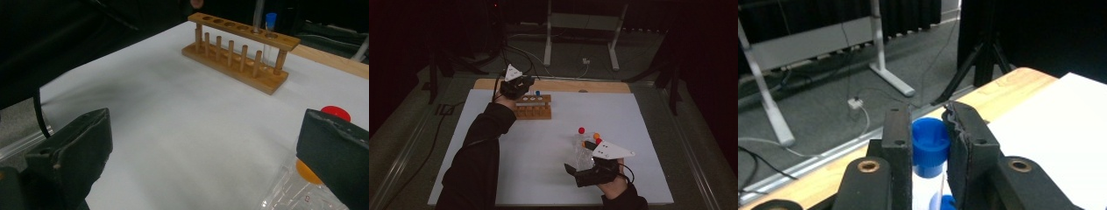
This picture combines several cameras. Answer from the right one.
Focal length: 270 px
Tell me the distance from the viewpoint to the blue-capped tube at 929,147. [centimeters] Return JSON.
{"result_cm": 8.8}
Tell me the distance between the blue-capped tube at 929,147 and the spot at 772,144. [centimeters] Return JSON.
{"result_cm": 140.1}
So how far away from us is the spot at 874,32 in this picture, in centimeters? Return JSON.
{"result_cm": 163.4}
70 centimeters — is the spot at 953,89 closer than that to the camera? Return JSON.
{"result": false}
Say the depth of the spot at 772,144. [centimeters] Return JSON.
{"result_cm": 125.7}
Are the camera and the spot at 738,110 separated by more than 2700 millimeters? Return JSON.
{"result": false}
